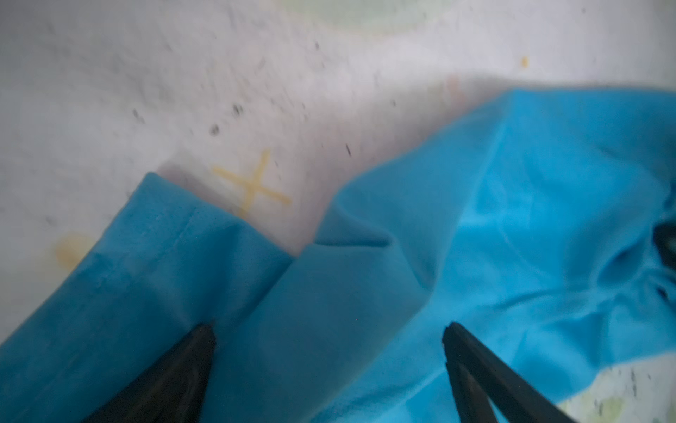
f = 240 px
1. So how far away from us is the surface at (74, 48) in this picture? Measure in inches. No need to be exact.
I'd say 3 in.
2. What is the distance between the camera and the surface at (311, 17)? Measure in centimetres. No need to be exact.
10 cm or so.
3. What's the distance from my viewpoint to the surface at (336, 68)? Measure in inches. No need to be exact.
I'd say 4 in.
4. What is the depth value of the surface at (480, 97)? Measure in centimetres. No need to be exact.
I'd say 14 cm.
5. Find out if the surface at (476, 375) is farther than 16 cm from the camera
Nope
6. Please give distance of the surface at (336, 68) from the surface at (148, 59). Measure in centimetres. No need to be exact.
I'd say 7 cm.
